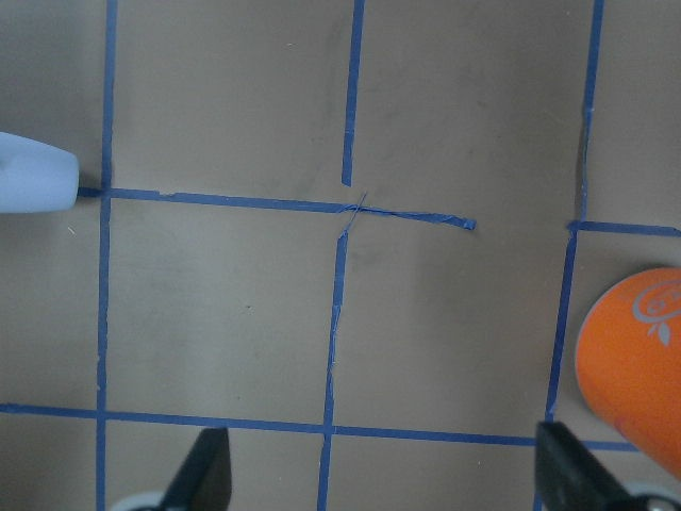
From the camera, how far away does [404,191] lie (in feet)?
1.65

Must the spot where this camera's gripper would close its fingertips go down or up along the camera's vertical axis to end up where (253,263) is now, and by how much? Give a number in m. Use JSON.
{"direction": "up", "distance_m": 0.051}

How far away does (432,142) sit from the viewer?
498 mm

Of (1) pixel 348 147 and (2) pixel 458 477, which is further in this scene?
(2) pixel 458 477

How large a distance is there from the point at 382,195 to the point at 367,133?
64 millimetres

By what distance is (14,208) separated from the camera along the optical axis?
17.77 inches

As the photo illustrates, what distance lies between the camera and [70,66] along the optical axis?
1.610 ft

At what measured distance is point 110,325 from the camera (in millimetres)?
521

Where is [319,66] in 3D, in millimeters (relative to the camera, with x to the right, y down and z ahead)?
(-22, -189, 490)

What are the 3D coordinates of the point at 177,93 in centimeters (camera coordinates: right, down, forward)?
(-16.5, -16.4, 49.3)

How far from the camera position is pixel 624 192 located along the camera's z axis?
503mm

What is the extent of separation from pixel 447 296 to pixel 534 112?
0.20 meters

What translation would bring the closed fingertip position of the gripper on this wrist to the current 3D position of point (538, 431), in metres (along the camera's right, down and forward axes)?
(0.045, -0.007, -0.018)

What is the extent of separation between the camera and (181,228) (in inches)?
20.03

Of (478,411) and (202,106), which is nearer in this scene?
(202,106)

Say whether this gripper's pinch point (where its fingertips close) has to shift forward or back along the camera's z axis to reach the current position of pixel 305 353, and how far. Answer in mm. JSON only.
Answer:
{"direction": "forward", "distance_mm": 363}

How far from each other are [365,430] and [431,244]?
0.21 metres

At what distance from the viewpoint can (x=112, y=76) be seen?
492 millimetres

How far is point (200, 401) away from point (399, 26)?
438 millimetres

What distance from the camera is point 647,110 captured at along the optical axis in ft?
1.62

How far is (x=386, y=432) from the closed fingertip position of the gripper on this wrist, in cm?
39.7

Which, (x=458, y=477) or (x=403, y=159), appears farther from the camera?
(x=458, y=477)

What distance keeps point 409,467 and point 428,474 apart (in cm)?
2.2

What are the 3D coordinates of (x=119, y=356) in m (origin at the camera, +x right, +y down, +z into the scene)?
(-0.236, 0.105, 0.524)

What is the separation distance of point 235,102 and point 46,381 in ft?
1.18
